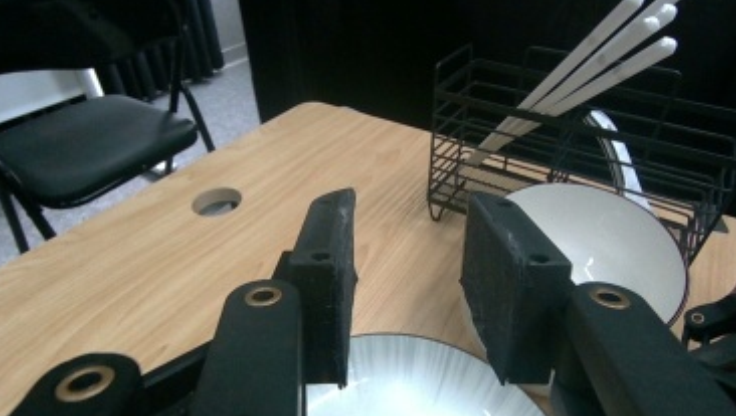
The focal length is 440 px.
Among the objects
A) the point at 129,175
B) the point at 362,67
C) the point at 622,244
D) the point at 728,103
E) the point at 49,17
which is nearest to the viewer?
the point at 622,244

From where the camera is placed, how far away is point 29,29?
27.08 inches

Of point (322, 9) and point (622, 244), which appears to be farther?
point (322, 9)

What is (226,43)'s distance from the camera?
2.524 m

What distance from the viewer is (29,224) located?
1470 millimetres

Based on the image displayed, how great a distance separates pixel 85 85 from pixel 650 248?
1897 millimetres

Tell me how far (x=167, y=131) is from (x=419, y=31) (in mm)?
810

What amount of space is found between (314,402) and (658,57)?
25.6cm

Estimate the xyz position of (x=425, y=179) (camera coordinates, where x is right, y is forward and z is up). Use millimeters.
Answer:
(62, 472, 30)

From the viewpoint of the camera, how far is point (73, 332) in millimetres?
317

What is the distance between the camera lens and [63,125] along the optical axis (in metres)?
1.014

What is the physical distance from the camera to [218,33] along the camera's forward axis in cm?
245.2

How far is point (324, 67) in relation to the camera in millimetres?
1553

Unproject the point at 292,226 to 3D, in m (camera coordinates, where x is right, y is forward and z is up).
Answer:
(-0.071, 0.413, -0.017)

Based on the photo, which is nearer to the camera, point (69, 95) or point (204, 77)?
point (69, 95)

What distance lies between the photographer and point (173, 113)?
1.061m

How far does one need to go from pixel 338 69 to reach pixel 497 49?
1.953 feet

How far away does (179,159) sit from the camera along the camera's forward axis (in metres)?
1.697

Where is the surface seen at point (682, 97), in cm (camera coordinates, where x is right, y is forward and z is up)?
(76.6, 105.2, 26.9)

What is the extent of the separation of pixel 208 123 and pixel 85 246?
170.7 centimetres

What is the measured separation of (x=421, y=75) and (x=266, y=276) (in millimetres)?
1210

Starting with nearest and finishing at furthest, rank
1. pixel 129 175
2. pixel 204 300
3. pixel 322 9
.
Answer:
pixel 204 300, pixel 129 175, pixel 322 9

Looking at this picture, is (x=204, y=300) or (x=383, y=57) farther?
(x=383, y=57)
